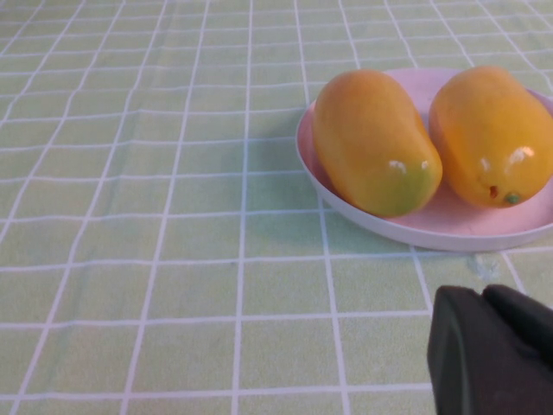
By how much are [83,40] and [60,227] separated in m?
0.282

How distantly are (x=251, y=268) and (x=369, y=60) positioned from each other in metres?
0.262

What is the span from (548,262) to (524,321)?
21.1 centimetres

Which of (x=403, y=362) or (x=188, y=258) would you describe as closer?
(x=403, y=362)

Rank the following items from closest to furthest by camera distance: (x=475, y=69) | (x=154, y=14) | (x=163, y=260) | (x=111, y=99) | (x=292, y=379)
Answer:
(x=292, y=379) → (x=163, y=260) → (x=475, y=69) → (x=111, y=99) → (x=154, y=14)

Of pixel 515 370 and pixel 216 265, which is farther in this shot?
pixel 216 265

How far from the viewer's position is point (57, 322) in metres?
0.267

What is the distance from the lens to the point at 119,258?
0.299 meters

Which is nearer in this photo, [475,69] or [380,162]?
[380,162]

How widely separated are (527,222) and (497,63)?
0.672 feet

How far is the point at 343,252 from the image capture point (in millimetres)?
292

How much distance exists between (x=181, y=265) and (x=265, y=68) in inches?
9.34

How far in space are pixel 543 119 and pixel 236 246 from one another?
180 millimetres

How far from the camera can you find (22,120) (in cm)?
41.7

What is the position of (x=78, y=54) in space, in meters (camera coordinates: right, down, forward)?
(-0.186, -0.152, 0.502)

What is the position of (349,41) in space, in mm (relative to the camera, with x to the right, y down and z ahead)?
(72, -164, 496)

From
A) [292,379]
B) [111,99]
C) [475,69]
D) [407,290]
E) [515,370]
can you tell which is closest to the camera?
[515,370]

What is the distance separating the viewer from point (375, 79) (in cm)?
30.8

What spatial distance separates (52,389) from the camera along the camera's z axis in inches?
9.42

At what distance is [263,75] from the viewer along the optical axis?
0.454 m

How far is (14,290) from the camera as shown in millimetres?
285

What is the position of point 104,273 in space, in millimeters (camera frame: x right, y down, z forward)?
(-93, 33, 290)

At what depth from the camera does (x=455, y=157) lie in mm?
289
